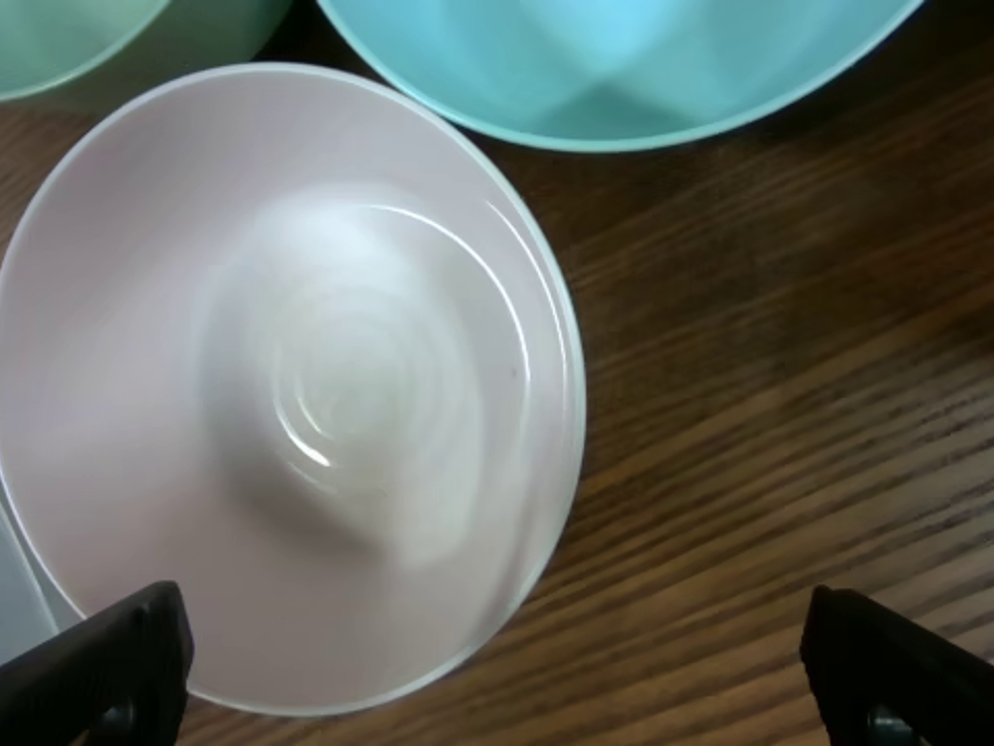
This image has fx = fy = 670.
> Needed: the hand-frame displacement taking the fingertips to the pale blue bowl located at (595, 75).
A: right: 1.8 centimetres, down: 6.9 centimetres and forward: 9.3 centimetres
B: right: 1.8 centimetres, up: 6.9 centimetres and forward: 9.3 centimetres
B
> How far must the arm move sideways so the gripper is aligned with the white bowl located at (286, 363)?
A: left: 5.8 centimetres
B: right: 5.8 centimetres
A
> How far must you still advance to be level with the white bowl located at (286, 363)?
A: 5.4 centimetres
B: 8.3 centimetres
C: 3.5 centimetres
B
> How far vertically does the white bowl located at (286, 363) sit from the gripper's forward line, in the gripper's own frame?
up: 0.2 centimetres
